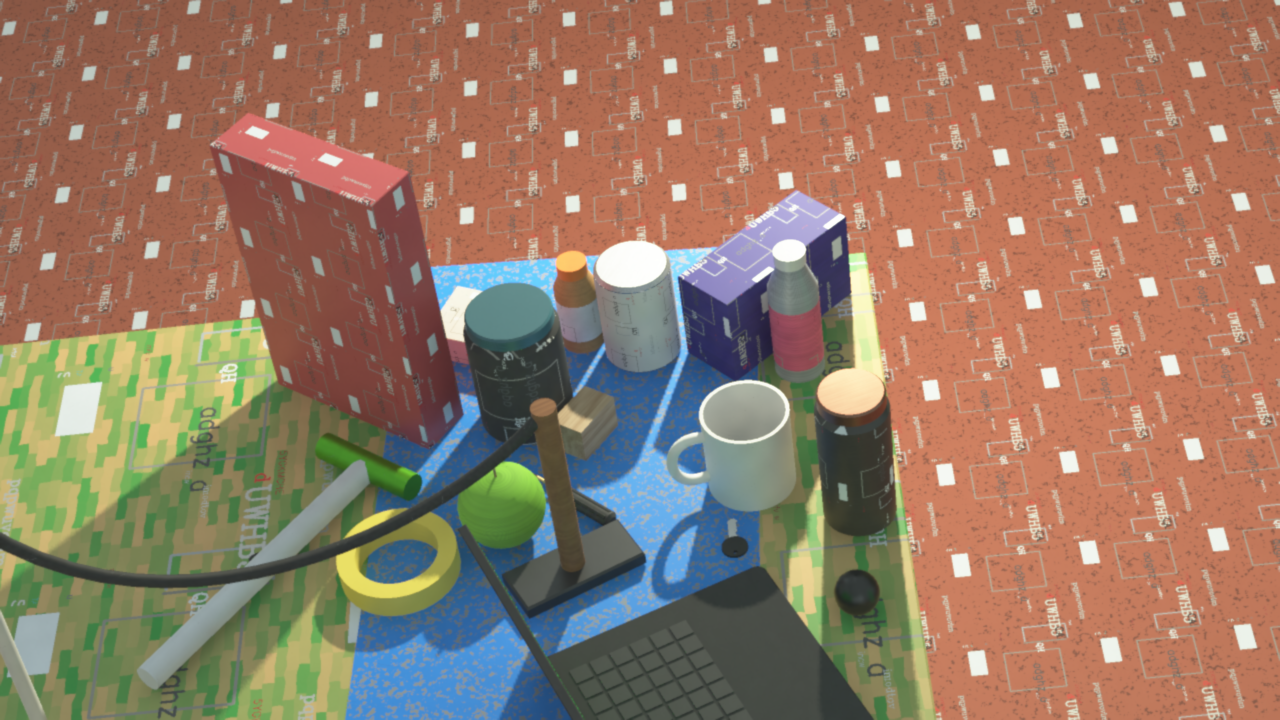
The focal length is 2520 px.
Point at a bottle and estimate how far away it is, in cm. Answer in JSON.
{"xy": [795, 315], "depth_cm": 233.0}
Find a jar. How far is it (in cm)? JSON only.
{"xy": [515, 355], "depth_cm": 228.5}
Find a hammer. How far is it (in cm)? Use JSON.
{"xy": [285, 545], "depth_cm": 227.4}
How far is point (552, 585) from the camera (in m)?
2.212
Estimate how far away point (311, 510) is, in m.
2.300
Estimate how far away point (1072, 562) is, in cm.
312.9
